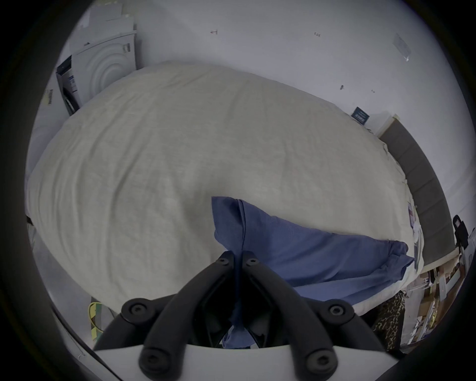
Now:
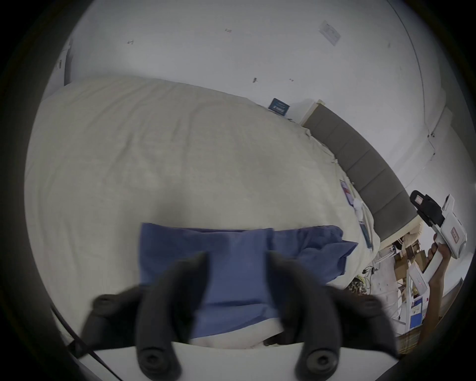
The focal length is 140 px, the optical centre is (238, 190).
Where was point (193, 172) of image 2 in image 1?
[338, 189]
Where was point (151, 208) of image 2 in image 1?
[323, 219]
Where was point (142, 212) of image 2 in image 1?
[318, 221]
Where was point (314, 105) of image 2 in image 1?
[391, 119]
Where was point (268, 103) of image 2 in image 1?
[351, 111]
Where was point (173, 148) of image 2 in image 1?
[320, 164]
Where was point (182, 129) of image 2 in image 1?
[317, 144]
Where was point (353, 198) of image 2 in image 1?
[414, 221]
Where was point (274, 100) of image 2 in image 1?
[357, 108]
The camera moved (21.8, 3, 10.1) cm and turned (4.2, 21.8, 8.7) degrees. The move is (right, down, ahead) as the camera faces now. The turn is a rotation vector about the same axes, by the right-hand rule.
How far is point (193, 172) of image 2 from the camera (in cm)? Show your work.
In image 1: (338, 189)
Lens distortion: too large to triangulate
Estimated depth ≈ 27.7 cm
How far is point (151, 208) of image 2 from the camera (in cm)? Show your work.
In image 1: (323, 219)
Lens distortion: too large to triangulate
Estimated depth ≈ 19.7 cm
